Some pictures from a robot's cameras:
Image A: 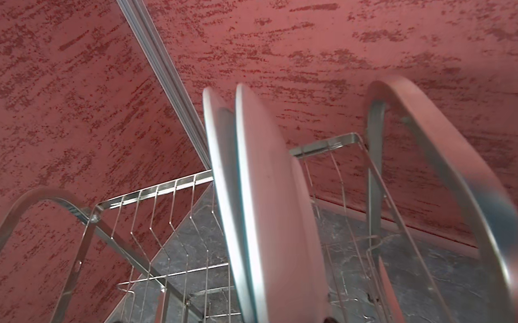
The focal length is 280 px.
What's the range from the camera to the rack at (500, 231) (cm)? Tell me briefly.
Estimated at 11.9 centimeters.
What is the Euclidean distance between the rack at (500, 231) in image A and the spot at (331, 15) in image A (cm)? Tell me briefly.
Roughly 31.8 centimeters in a straight line.
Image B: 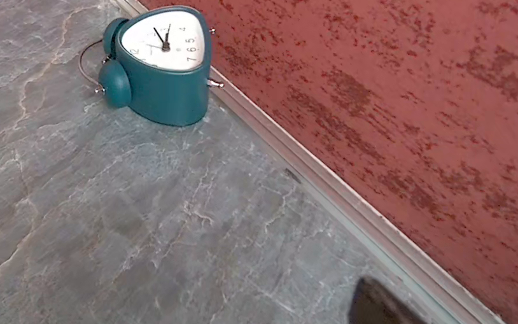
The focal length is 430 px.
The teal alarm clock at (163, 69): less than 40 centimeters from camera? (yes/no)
Yes.
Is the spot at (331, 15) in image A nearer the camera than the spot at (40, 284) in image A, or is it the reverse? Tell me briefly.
It's the spot at (331, 15) in image A.
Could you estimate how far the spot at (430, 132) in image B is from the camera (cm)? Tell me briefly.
It's roughly 34.6 centimeters from the lens.
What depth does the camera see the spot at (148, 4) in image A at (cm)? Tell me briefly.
It's 52.9 centimeters away.
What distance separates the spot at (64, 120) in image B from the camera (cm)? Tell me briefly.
I'd say 32.3 centimeters.
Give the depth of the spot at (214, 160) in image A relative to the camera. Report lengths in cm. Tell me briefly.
Close to 8.0 centimeters.
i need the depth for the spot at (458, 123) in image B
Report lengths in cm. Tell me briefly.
33.0 centimeters from the camera.
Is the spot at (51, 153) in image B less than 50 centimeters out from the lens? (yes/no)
Yes.
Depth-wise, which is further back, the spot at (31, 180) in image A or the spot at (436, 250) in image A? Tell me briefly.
The spot at (436, 250) in image A, by depth.
